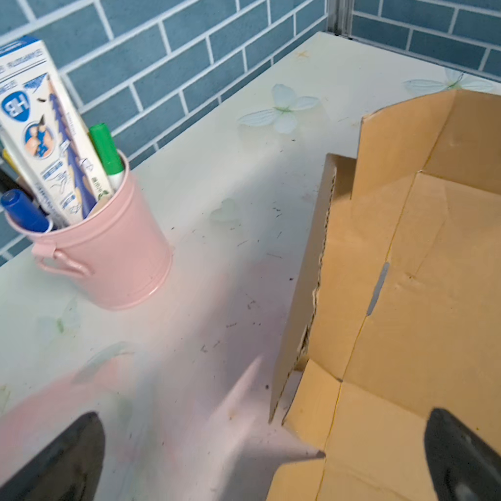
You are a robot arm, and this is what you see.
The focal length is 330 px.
How far away is the box at (11,79) from the hand's fingertips?
Answer:
Around 23.7 centimeters to the box at (11,79).
Along the line the hand is pointing, how far ahead of the fingertips does the pink bucket at (112,250) lie?
Answer:
That'd be 17.8 centimeters.
How far left or right of the fingertips is the pink bucket at (112,250)?
Answer:
About 12.0 centimeters left.
